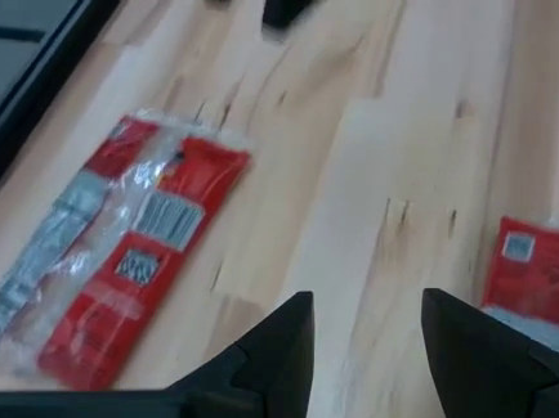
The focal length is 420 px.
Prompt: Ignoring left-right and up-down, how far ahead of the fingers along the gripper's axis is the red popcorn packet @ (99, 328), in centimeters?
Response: 8.9

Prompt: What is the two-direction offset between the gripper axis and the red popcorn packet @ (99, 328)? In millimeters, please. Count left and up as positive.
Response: 129, -63

